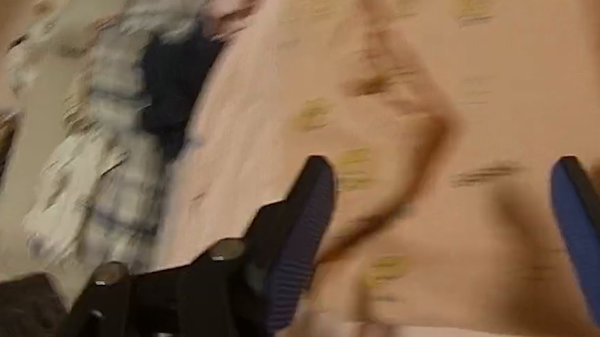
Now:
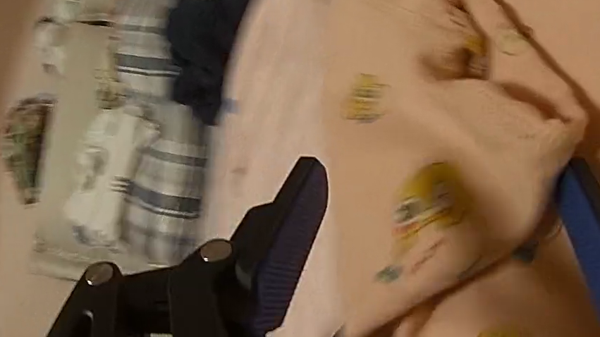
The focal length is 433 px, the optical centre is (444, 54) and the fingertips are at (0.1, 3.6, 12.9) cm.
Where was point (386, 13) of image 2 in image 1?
[330, 60]
